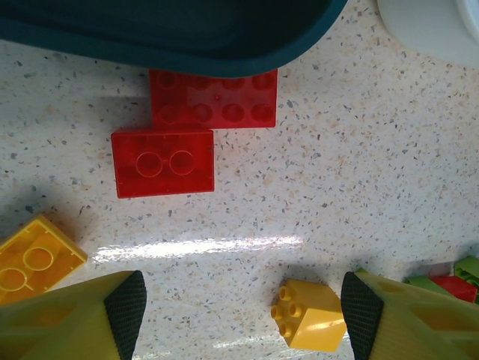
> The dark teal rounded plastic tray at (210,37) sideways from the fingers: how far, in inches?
left 0.7 inches
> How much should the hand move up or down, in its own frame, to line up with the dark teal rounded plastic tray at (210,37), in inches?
up 2.8 inches
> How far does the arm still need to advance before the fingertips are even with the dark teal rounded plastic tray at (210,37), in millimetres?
around 96 millimetres
